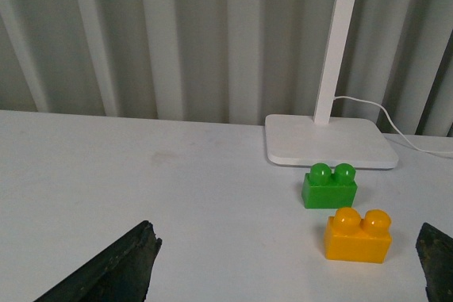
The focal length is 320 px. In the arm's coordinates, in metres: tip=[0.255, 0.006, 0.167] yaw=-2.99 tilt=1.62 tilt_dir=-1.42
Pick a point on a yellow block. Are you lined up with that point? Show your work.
Yellow block: at (357, 235)
Spot straight below the gripper: below the picture
Gap right in the picture ≈ 0.102 m
Gap up in the picture ≈ 0.183 m
Picture right, in the arm's axes = (cos(yaw), sin(yaw)) = (cos(-2.99), sin(-2.99)) = (-0.989, -0.151)
Picture up, in the arm's axes = (-sin(yaw), cos(yaw)) = (0.151, -0.989)
Move = gap right · picture right + gap up · picture up = 0.102 · (-0.989, -0.151) + 0.183 · (0.151, -0.989) = (-0.073, -0.196) m
New position = tip + move = (0.255, 0.006) + (-0.073, -0.196) = (0.182, -0.190) m
Length of the move = √((-0.073)² + (-0.196)²) = 0.209 m
Lined up (within 0.02 m)? 0.209 ≥ 0.02, so no
